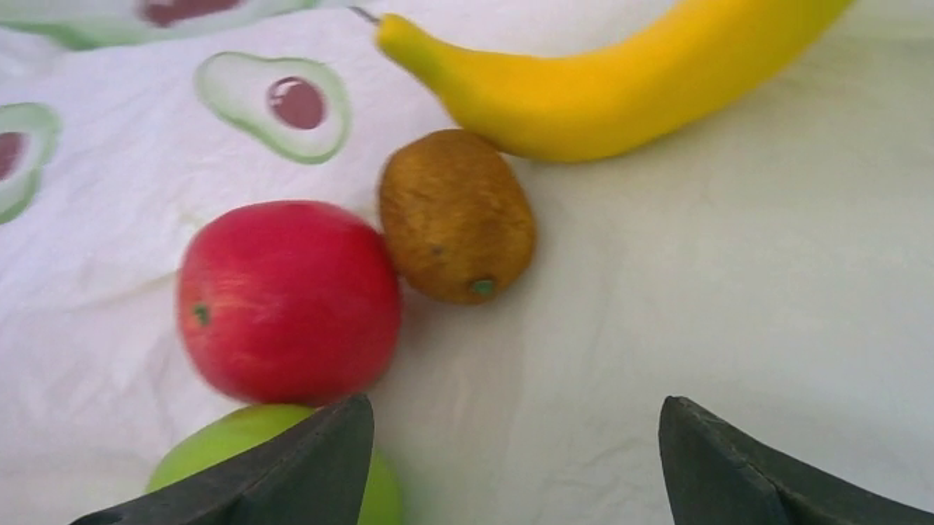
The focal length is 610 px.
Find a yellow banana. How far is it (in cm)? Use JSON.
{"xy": [610, 83], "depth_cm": 19.6}
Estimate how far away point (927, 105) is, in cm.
18.1
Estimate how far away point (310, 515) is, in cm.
10.7
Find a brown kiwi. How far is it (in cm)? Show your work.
Position in the image: (457, 214)
Edges: (423, 138), (488, 299)
Span in the image = √((488 - 423)² + (299 - 138)²) = 174 px
Real span ≈ 6.1 cm
Distance from the camera = focal length × real span / span in the image = 610 × 6.1 / 174 = 21.4 cm
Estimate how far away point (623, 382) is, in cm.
19.6
